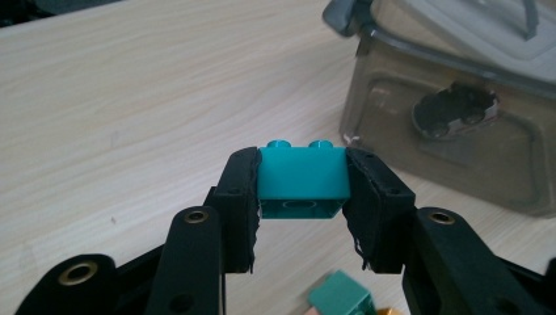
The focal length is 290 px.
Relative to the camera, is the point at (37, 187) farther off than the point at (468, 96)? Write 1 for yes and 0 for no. 1
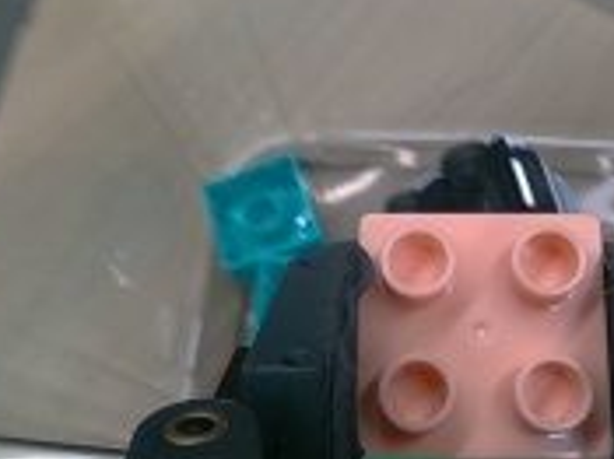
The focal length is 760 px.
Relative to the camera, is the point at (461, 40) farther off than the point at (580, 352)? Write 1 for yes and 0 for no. 1
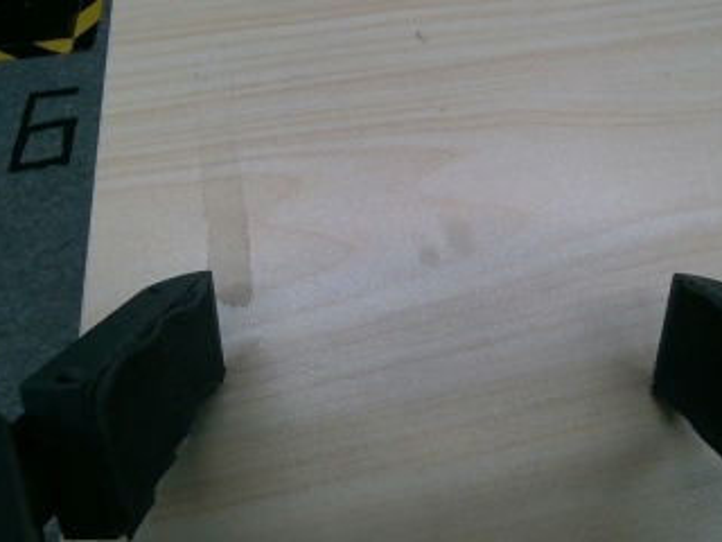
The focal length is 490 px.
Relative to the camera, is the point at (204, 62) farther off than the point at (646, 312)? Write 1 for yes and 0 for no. 1
